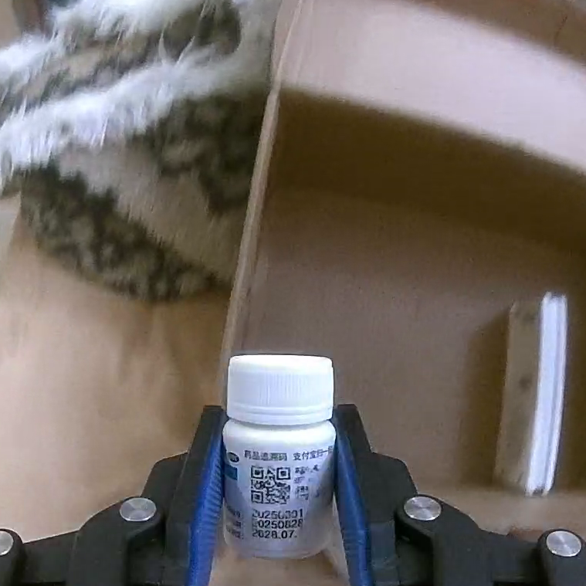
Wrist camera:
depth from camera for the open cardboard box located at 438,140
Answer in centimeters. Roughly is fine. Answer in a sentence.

That's 22 cm.

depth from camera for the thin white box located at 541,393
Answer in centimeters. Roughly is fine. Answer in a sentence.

That's 25 cm.

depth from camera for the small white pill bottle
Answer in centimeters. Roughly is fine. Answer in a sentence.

That's 10 cm.

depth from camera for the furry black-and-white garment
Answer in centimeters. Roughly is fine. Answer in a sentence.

That's 27 cm.

